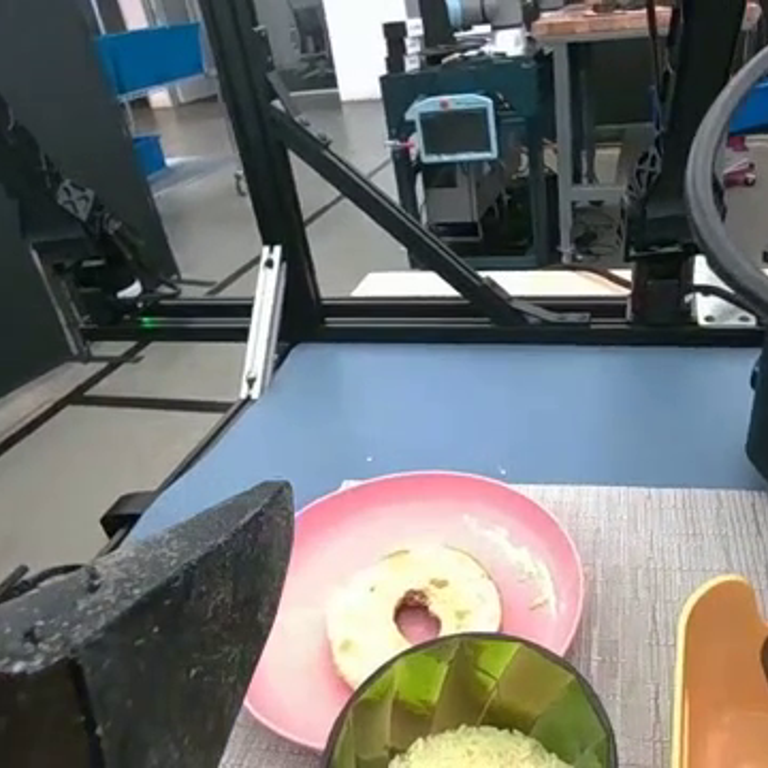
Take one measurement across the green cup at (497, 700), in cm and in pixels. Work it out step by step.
Physical size ≈ 7.8 cm
Edges: (350, 700), (598, 700)
Apparent size = 598 − 350 = 248 px
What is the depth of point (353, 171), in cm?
60.7
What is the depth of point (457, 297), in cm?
69.7
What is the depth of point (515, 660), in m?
0.24
